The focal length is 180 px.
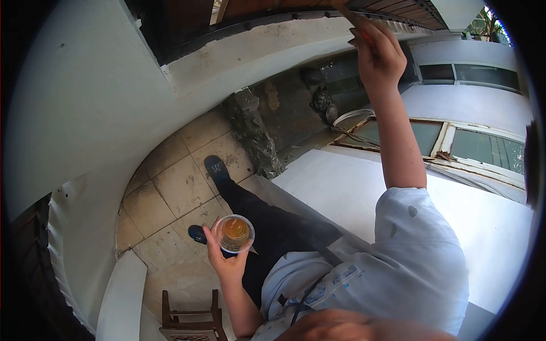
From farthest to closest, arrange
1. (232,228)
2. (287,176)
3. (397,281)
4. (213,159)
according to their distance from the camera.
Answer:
(213,159), (287,176), (232,228), (397,281)

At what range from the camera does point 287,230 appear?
1.738ft

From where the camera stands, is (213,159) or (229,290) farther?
(213,159)

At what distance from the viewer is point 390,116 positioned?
234 mm

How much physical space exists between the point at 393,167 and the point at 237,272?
1.306 ft

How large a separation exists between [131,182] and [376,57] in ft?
4.299

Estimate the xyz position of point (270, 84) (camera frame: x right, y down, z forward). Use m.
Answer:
(-0.005, -0.639, 1.276)

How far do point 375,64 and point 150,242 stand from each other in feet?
4.913

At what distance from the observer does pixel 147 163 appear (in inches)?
36.60

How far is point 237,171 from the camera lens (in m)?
1.168

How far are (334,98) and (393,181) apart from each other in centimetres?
155.9

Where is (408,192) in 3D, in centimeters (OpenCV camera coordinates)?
(25.3, 4.9, 24.5)

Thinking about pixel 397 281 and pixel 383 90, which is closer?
pixel 397 281

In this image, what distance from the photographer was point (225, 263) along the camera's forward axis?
1.086 feet

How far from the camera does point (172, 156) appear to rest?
0.999 metres

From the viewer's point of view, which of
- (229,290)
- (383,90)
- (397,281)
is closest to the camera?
(397,281)

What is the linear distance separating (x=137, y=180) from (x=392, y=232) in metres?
1.278

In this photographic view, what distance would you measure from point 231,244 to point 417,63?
377.0 cm

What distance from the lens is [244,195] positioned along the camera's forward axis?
0.894 metres

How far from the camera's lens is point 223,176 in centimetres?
103.0

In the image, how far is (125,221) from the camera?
0.883 m

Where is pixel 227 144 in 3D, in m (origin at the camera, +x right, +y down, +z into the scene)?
(-0.290, -0.141, 1.120)
